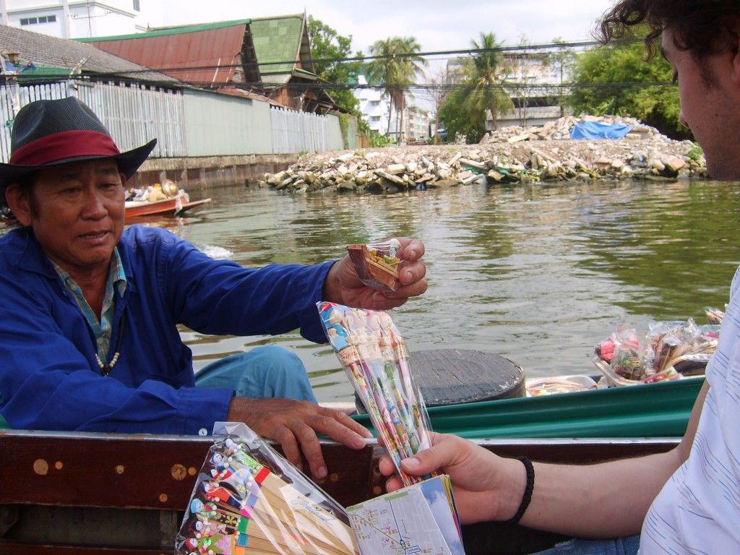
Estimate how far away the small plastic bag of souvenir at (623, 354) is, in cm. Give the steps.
Edges: (620, 328), (620, 381)
Actual span ≈ 25.6 cm
Span in pixels = 381 − 328 = 53 px
Focal length ≈ 660 px
Distance from the camera = focal length × actual span / span in pixels = 660 × 25.6 / 53 = 318.8 cm
